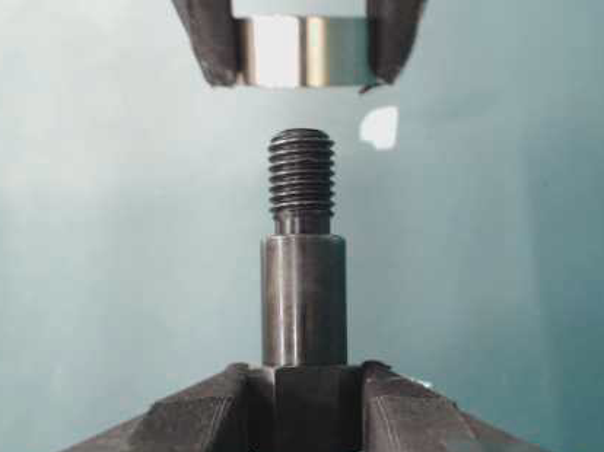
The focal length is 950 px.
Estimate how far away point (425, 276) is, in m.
0.274
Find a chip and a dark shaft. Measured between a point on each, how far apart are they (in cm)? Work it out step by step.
Chip: pixel (377, 130), depth ≈ 29.3 cm
Dark shaft: pixel (304, 299), depth ≈ 15.7 cm
Offset in the image plane ≈ 6.5 cm
Depth offset = 29.3 - 15.7 = 13.6 cm
Total distance = √(offset in the image plane² + depth offset²) = √(6.5² + 13.6²) = 15.1 cm
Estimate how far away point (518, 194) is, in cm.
28.1
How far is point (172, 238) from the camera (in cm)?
28.7
